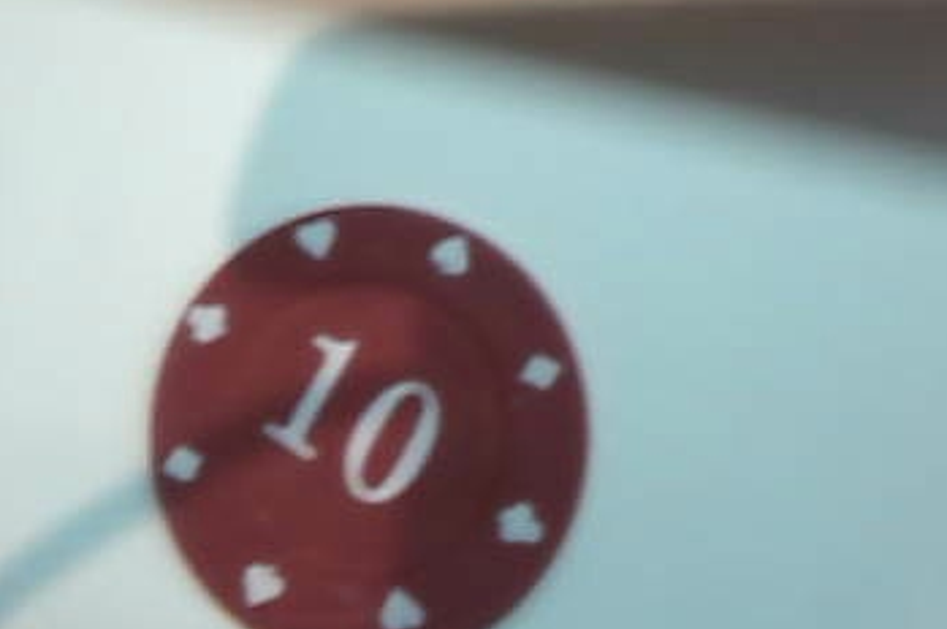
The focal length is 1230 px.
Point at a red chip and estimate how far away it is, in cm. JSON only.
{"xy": [373, 410], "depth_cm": 10.6}
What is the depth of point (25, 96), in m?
0.12
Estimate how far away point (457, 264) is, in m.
0.11
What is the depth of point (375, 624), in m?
0.10
